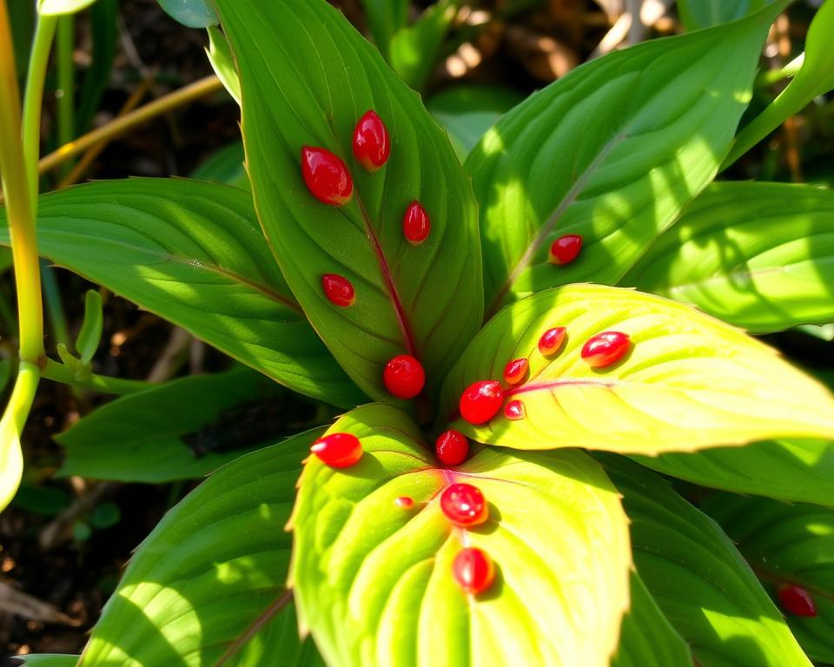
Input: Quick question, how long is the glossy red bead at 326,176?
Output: 11 mm
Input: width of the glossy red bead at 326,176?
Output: 7 mm
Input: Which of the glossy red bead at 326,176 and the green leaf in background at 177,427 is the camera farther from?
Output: the green leaf in background
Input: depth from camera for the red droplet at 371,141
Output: 171 mm
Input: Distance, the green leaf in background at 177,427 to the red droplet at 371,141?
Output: 71 mm
